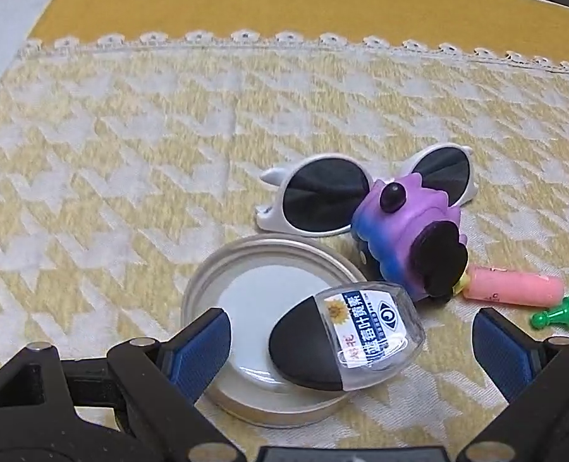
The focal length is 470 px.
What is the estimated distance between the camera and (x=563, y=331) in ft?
0.69

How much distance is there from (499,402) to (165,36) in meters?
0.33

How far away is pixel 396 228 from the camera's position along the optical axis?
0.603ft

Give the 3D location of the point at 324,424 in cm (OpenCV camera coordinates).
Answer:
(1.4, 7.7, 17.8)

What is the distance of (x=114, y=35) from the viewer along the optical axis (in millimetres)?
330

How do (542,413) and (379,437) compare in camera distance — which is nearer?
(542,413)

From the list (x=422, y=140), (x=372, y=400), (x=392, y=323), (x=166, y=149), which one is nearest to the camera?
(x=392, y=323)

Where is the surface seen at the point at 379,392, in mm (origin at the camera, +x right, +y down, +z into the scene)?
(38, 68, 188)

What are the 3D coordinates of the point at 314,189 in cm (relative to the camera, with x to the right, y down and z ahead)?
(1.4, -1.9, 21.9)

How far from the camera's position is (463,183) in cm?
24.7

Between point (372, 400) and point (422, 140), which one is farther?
point (422, 140)

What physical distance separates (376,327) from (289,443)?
6.0cm

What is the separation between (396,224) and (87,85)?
229 millimetres

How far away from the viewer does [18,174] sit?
0.785ft

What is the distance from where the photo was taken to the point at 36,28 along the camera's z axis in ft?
1.10

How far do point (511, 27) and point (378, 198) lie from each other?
367mm

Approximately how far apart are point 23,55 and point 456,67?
1.149ft

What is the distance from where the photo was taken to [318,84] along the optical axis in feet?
1.03

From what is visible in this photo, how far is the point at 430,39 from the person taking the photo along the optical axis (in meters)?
0.38

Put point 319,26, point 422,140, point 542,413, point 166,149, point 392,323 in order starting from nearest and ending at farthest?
1. point 542,413
2. point 392,323
3. point 166,149
4. point 422,140
5. point 319,26

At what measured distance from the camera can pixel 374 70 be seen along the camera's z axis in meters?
0.34

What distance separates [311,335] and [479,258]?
0.12 m

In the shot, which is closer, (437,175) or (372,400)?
(372,400)
